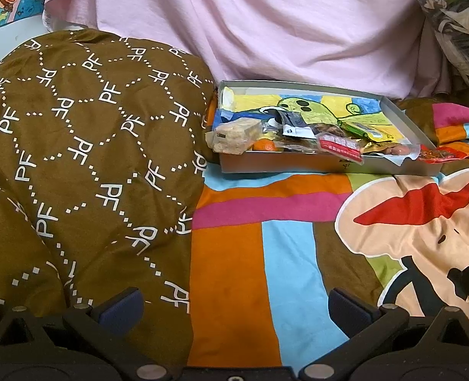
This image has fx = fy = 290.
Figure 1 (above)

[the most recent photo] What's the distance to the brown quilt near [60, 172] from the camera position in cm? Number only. 27.0
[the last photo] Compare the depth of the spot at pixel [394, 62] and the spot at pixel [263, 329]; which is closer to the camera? spot at pixel [263, 329]
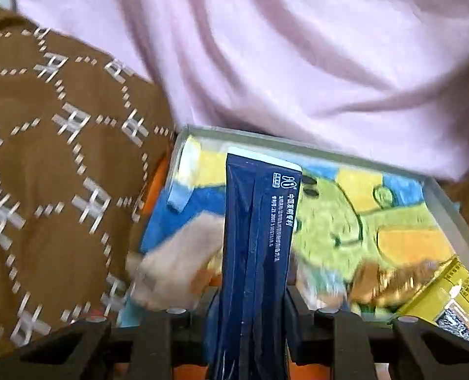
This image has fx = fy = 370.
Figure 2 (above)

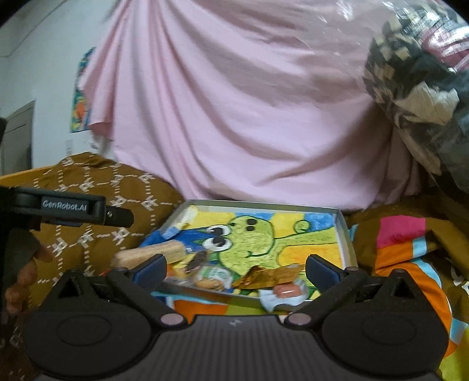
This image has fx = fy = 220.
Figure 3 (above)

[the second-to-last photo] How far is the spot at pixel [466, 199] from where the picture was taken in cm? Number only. 45.3
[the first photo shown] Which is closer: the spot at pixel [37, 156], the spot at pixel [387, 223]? spot at pixel [37, 156]
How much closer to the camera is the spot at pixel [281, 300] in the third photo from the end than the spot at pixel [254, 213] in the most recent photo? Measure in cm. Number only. 24.9
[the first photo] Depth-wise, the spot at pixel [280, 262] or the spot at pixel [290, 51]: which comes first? spot at pixel [280, 262]
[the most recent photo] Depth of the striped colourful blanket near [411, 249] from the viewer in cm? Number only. 25.0
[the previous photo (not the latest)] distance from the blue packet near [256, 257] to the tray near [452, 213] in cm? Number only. 37.8
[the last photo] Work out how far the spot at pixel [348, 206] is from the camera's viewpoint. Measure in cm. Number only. 44.7
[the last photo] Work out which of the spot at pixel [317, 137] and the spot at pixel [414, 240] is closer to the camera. spot at pixel [414, 240]
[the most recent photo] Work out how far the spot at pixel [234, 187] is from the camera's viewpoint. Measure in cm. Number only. 50.0
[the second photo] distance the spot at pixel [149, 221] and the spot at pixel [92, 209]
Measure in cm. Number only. 4.9
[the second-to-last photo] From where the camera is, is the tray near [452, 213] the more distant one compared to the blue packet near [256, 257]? Yes.
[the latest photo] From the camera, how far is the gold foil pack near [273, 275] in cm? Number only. 28.7
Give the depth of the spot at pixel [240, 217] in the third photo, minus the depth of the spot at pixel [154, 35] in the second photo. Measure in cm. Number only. 9.2
